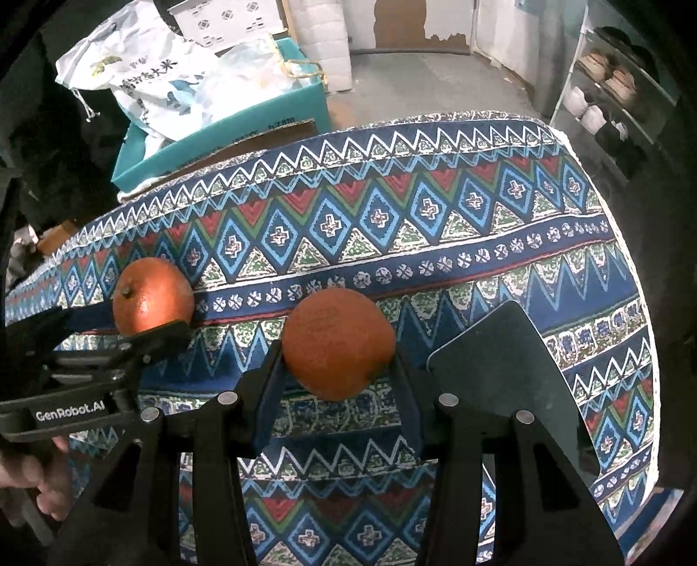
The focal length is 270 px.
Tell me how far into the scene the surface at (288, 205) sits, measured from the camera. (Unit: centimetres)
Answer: 18.4 cm
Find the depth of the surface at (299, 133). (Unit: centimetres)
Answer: 34.5 cm
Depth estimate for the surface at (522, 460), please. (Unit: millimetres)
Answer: 45 mm
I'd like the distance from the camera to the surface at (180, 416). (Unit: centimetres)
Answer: 6.7 cm
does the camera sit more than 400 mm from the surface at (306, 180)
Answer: nope
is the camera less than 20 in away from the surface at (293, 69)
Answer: yep
